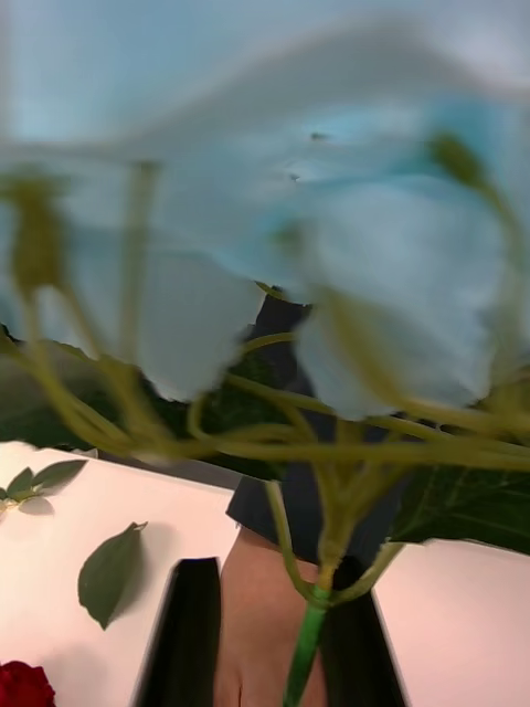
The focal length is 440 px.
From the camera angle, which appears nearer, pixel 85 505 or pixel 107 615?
pixel 107 615

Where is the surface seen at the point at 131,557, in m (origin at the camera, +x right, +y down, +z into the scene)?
(-0.141, 0.224, 0.477)

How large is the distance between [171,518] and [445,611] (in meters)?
0.297

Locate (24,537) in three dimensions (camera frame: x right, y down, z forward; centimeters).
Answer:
(-28.9, 22.4, 52.8)

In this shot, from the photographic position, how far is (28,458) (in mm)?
645

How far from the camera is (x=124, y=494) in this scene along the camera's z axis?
21.67 inches

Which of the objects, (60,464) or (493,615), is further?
(60,464)

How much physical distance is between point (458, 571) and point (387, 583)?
0.218 feet

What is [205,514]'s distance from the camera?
1.646 ft

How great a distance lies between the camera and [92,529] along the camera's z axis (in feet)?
1.695

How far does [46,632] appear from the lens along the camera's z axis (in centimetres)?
42.7

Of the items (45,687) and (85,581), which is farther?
(85,581)

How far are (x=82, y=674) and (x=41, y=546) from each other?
6.68 inches

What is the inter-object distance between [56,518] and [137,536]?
0.124 metres

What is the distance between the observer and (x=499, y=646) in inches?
13.51

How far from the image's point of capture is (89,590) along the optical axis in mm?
447

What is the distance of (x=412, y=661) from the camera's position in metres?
0.348
